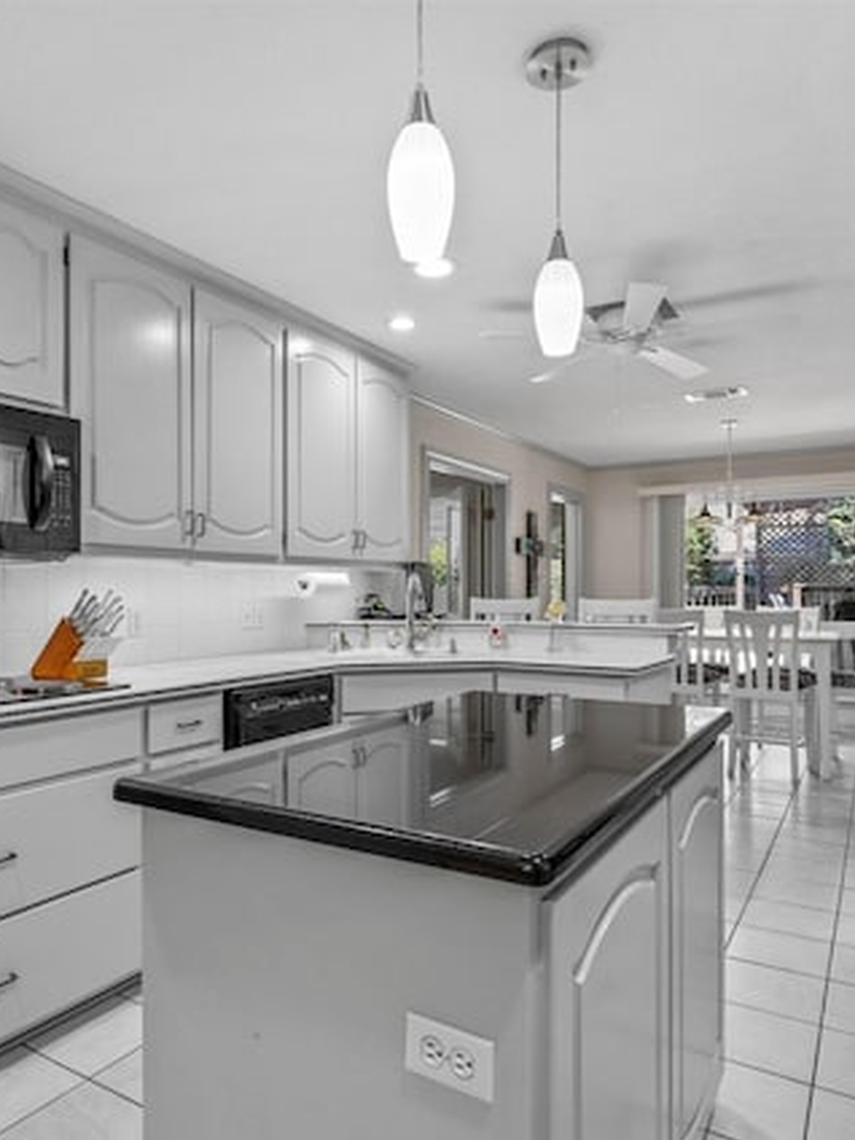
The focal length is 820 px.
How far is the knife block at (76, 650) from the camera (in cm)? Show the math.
Endpoints: (40, 649), (113, 648)
Real span ≈ 22.8 cm
Apparent span = √((113 - 40)² + (649 - 648)²) = 73 px
Depth = focal length × real span / apparent span = 820 × 22.8 / 73 = 256.1 cm
